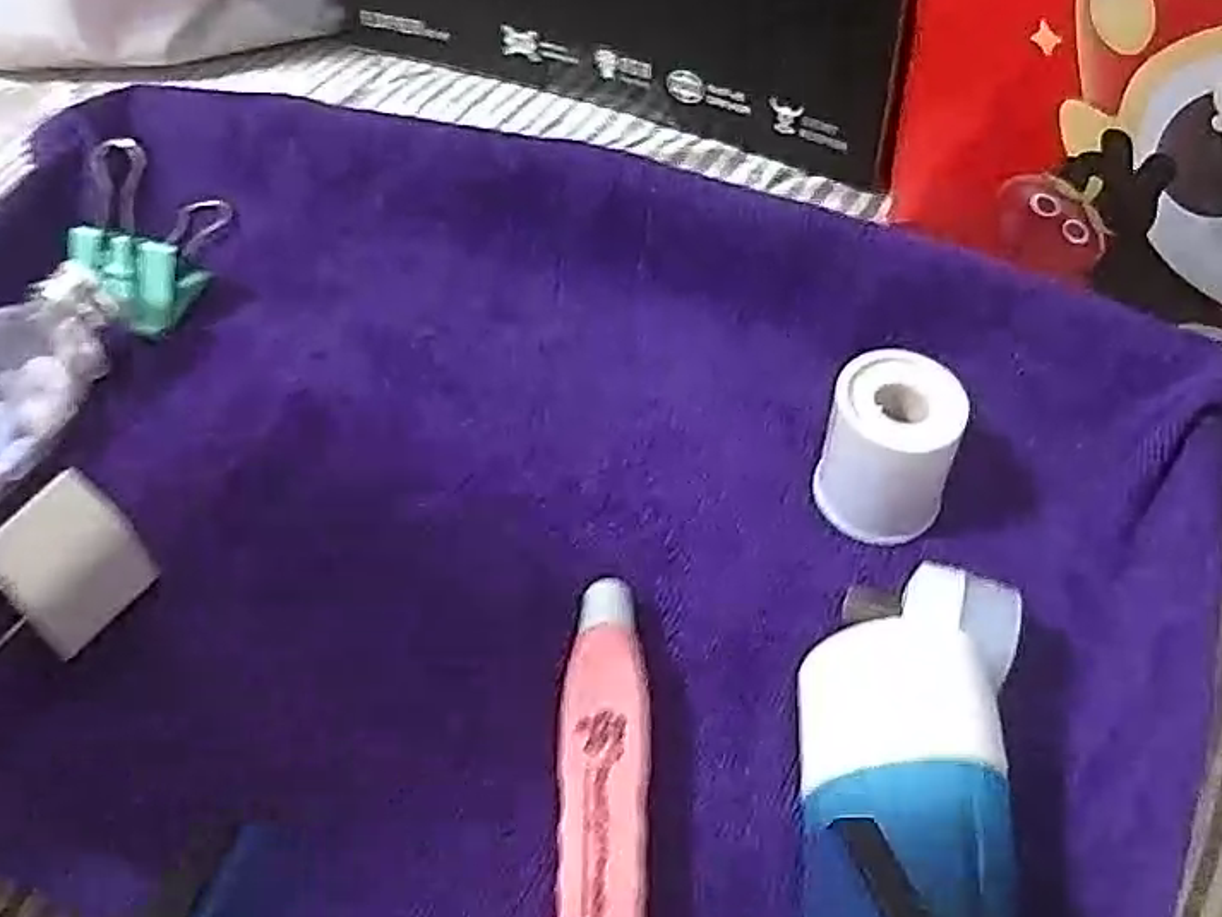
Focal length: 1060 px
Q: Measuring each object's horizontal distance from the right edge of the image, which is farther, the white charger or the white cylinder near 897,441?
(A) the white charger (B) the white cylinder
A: (A) the white charger
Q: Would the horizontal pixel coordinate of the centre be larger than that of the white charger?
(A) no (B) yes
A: (B) yes
